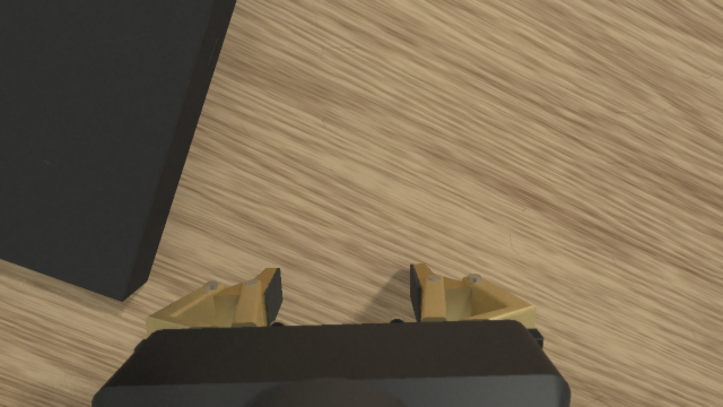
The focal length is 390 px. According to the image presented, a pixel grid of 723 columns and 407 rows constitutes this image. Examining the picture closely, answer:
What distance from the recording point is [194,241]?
0.169 metres

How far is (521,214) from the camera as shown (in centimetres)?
16.8

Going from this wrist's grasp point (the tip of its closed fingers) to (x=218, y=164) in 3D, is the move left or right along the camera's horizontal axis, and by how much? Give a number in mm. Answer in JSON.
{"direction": "left", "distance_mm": 52}

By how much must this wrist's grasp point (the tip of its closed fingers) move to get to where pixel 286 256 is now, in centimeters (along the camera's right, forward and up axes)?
(-2.6, 0.4, 1.1)

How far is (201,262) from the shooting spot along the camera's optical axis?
17.1 centimetres

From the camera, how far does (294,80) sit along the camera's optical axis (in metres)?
0.154

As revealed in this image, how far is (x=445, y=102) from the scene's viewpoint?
156 millimetres

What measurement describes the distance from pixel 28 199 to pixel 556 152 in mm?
204

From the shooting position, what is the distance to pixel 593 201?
16.7cm

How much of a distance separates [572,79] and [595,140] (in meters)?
0.027

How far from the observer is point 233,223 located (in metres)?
0.167

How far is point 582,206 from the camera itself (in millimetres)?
167

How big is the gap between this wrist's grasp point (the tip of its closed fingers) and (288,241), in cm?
3.0

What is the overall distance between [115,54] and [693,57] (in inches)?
8.44

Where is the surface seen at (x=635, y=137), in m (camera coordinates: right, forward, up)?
(0.113, 0.161, 0.027)

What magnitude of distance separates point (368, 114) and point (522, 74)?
63mm

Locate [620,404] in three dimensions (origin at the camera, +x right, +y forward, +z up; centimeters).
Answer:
(12.7, 19.2, -9.9)

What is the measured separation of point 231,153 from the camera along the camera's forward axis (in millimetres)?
160

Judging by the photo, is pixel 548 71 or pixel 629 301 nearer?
pixel 548 71

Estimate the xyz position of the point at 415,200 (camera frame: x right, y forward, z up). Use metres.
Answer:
(0.023, 0.166, 0.001)

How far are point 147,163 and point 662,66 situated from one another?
0.200 metres

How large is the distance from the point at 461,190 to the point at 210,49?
111mm
